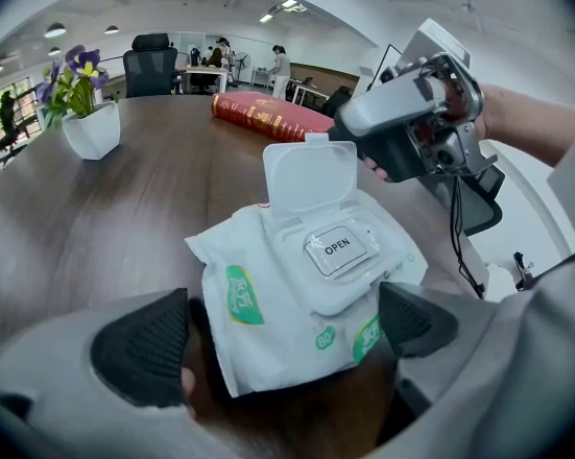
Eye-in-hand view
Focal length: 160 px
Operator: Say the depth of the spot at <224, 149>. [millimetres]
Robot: 214 millimetres.
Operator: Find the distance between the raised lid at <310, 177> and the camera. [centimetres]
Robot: 12.5 centimetres.
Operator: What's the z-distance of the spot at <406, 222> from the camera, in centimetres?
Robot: 23.2 centimetres.
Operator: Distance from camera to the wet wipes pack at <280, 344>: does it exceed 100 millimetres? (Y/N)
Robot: N.
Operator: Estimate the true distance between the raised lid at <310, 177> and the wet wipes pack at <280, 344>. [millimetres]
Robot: 116 millimetres.
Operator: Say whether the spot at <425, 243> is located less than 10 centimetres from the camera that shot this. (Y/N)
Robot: N.
